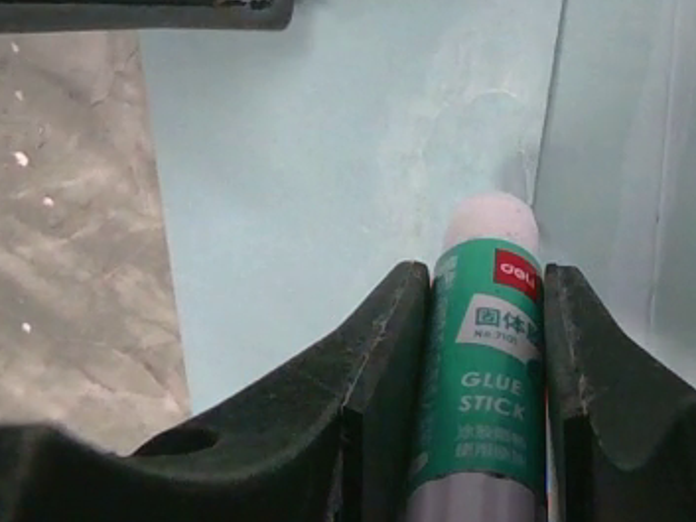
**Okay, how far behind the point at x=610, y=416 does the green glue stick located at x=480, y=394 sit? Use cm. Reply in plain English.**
How much farther the green glue stick located at x=480, y=394 is than the point at x=610, y=416 from the camera: 4.2 cm.

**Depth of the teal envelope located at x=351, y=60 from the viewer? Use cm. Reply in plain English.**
The teal envelope located at x=351, y=60 is at a depth of 17.7 cm.

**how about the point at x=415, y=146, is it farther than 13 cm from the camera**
Yes.

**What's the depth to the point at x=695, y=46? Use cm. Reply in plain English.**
The depth at the point at x=695, y=46 is 15.6 cm.

